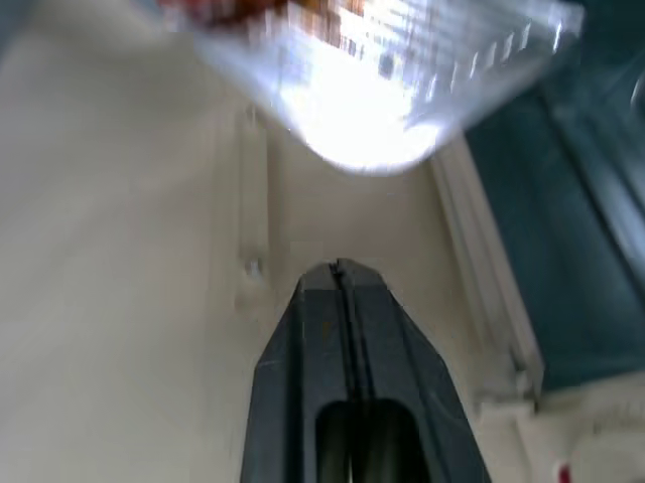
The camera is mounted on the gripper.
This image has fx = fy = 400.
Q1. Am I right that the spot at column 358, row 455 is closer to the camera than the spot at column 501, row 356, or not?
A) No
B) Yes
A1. B)

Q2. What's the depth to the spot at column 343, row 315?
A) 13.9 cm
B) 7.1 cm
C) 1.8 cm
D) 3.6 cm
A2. B)

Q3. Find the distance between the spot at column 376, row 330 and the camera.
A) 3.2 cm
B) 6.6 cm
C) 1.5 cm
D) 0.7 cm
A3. B)

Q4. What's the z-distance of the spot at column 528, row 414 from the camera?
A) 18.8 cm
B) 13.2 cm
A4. A)

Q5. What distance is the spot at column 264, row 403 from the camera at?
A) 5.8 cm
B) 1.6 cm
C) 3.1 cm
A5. A)

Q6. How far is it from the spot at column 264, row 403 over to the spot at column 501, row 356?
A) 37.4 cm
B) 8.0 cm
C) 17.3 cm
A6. C)

